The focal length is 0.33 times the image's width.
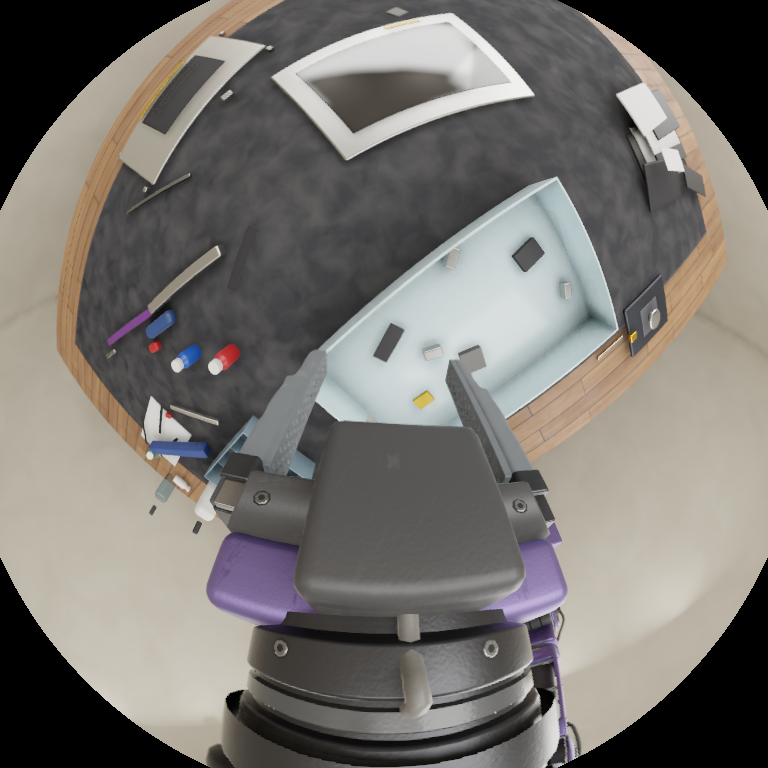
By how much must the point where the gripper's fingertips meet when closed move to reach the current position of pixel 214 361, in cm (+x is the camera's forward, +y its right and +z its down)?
(14.3, -24.8, -2.0)

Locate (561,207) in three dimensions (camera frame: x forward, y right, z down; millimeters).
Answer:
(210, 225, -224)

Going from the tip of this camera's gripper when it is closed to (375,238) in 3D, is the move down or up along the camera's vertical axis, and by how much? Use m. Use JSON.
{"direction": "up", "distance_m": 0.174}

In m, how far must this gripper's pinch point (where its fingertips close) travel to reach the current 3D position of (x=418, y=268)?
0.16

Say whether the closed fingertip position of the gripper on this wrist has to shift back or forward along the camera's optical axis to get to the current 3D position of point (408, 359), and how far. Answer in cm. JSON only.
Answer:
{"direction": "forward", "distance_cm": 20.3}

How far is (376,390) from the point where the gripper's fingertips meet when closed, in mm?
231

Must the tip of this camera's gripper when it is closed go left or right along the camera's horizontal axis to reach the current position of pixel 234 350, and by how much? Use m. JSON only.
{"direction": "left", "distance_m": 0.239}

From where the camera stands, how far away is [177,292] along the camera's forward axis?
302mm

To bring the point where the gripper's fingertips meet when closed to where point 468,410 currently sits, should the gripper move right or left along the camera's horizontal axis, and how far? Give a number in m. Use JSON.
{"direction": "right", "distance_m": 0.040}

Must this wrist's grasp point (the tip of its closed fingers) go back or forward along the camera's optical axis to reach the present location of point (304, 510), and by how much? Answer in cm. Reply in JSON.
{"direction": "back", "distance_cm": 11.5}

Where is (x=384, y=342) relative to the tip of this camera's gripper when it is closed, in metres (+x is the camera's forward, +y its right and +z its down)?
(0.181, -0.002, -0.045)

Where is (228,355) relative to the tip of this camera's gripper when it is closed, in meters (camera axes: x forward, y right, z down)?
(0.167, -0.239, -0.031)

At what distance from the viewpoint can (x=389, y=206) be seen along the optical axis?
26.6 centimetres

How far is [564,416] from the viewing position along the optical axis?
0.44 meters

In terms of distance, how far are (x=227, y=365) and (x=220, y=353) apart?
22 millimetres

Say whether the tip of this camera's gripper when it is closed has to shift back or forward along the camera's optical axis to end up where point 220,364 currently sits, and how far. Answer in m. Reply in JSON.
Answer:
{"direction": "forward", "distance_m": 0.149}

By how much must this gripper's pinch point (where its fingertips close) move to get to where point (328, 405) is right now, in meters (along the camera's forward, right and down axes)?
(0.173, -0.078, 0.042)

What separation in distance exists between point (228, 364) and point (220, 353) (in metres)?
0.02

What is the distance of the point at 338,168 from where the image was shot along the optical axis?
0.24 m

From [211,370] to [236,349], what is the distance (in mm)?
58
